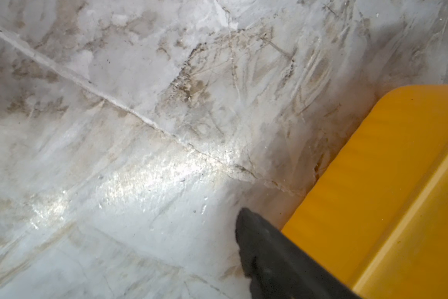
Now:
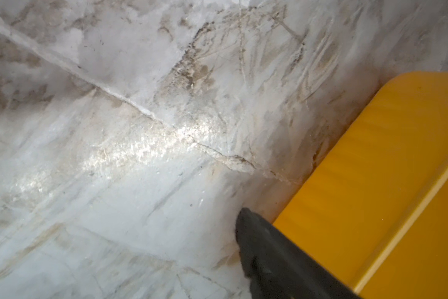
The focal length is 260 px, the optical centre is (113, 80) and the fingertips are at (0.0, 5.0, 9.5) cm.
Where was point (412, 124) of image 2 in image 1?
[407, 134]
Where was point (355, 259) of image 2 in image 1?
[355, 263]
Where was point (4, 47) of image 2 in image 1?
[29, 66]
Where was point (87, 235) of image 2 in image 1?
[97, 235]
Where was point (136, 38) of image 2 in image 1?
[138, 58]
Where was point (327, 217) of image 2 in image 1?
[329, 225]
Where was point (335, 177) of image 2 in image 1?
[335, 186]
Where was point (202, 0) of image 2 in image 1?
[194, 24]
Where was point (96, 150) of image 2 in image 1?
[104, 155]
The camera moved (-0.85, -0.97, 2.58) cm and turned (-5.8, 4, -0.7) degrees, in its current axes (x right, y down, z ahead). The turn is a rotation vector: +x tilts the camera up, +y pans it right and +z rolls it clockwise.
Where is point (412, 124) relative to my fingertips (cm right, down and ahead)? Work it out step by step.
Match in image 1: (407, 134)
Lens distortion: small
With the camera's turn undone = (407, 134) rotated by (5.8, -4, 0.7) degrees = (364, 107)
Disparity in x = 364 - 412 = -48 px
Pixels from centre = 364 - 113 = 251 px
Depth = (focal length · move right - pixels from centre · move ahead) / disparity = (260 · (-0.85) - 251 · 2.58) / (-48) = (-221 - 647.58) / (-48) = -868.58 / (-48) = 18.1 cm
Right of the camera ≈ 20.9 cm
Down from the camera ≈ 2.8 cm
Offset = (right, down, depth) - fingertips = (20.9, 2.8, 18.1) - (0.0, 5.0, 9.5) = (20.9, -2.2, 8.6) cm
Would the fingertips close on that exact spot? no
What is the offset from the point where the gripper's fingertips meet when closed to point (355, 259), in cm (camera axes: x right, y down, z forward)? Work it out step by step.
Match in image 1: (355, 263)
Lens distortion: small
With the camera's turn undone = (355, 263) rotated by (5.8, -4, 0.7) degrees = (308, 220)
Disparity in x = 308 - 355 = -47 px
Pixels from centre = 308 - 113 = 195 px
Depth = (focal length · move right - pixels from centre · move ahead) / disparity = (260 · (-0.85) - 195 · 2.58) / (-47) = (-221 - 503.1) / (-47) = -724.1 / (-47) = 15.4 cm
Right of the camera ≈ 14.4 cm
Down from the camera ≈ 9.9 cm
Offset = (right, down, depth) - fingertips = (14.4, 9.9, 15.4) - (0.0, 5.0, 9.5) = (14.4, 4.9, 5.9) cm
Would the fingertips close on that exact spot? no
